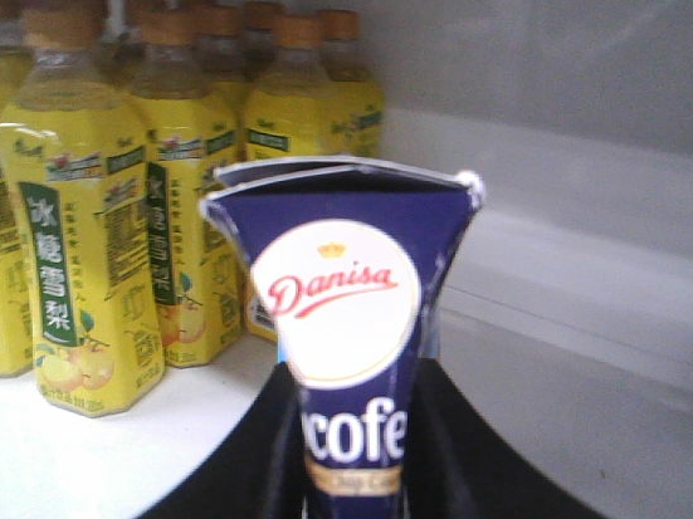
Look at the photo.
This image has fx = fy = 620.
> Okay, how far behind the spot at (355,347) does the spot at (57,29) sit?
about 20.1 centimeters
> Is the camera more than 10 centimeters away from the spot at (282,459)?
no
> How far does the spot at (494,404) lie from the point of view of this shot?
about 39.4 centimeters
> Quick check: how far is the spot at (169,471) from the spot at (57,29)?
about 22.3 centimeters
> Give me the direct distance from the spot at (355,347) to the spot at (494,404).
about 33.1 centimeters
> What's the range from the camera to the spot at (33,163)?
about 29.6 centimeters
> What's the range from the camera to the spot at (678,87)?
about 36.7 centimeters
